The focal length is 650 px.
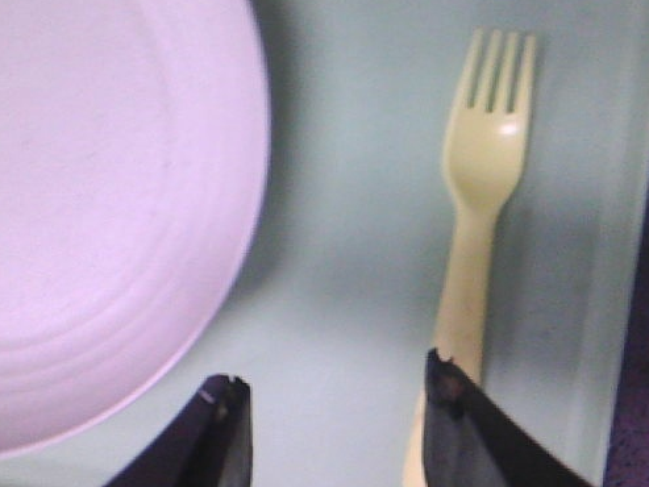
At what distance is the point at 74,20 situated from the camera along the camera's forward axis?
0.213 meters

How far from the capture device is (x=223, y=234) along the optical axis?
0.651ft

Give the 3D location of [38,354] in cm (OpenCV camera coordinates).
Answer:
(-9.7, 3.8, 22.0)

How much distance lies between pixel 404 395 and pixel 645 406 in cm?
7.8

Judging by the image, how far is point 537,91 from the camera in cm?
20.8

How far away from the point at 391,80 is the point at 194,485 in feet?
0.520

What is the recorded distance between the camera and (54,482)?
0.755ft

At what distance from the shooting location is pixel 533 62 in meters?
0.207

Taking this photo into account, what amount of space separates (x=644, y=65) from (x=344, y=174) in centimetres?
9.8

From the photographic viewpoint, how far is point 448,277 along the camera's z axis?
21.1cm

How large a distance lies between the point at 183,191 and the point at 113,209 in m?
0.025

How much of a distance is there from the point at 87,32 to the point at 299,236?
96 millimetres

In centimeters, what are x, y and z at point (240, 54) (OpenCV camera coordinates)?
(-2.5, -5.5, 18.9)

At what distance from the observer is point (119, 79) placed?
0.214 metres

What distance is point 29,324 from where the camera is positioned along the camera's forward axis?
0.223m

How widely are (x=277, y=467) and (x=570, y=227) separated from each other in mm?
127

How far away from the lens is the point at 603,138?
0.680ft

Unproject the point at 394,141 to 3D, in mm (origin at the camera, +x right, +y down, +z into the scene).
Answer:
(23, -33, 212)
